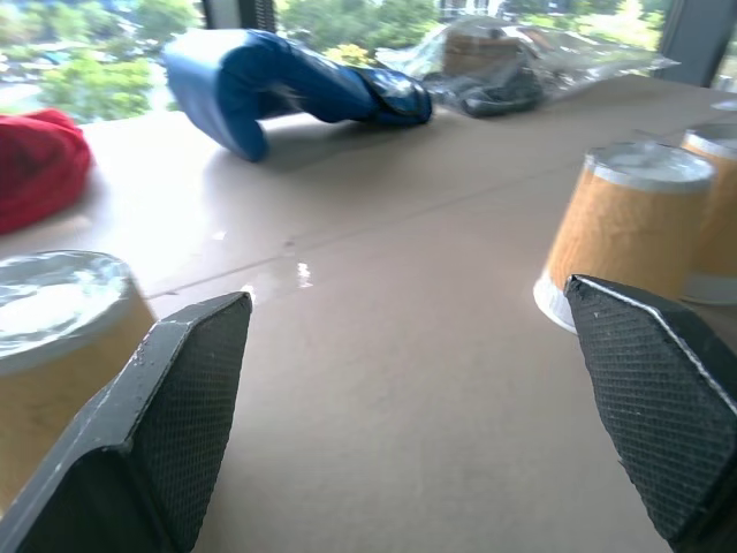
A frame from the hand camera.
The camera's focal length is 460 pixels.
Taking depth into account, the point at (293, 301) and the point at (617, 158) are eighteen centimetres apart.
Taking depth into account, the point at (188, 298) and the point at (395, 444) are fifteen centimetres apart.
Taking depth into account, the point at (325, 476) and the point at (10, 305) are twelve centimetres apart.
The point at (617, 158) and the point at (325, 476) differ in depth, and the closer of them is the point at (325, 476).
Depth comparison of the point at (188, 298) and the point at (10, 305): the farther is the point at (188, 298).
